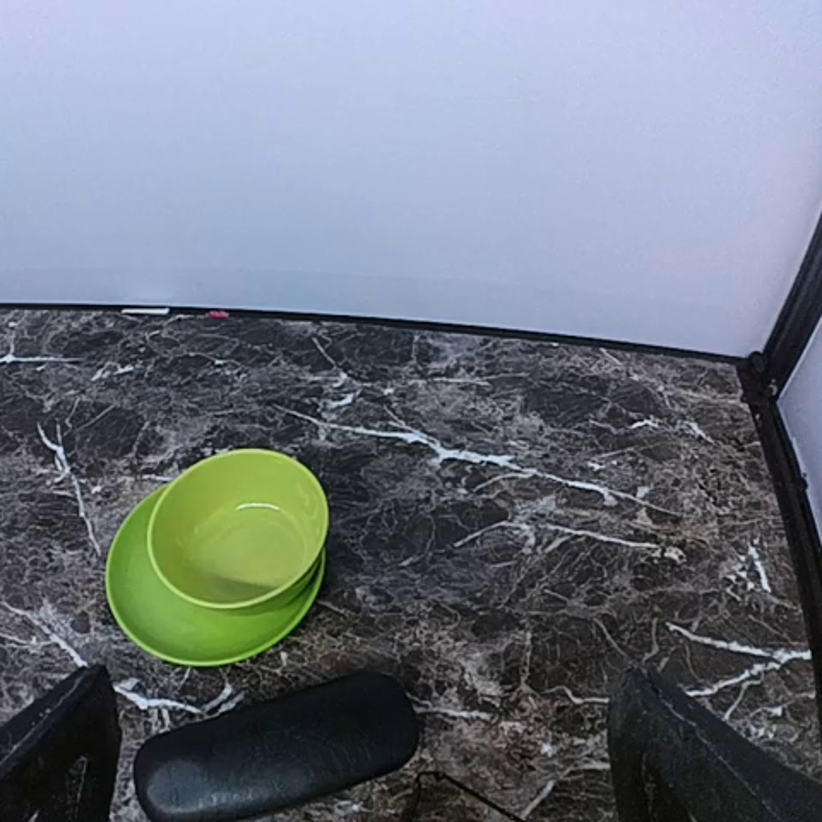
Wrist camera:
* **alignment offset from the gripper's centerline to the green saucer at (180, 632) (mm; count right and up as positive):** (-116, -188)
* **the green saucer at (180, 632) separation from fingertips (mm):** 290
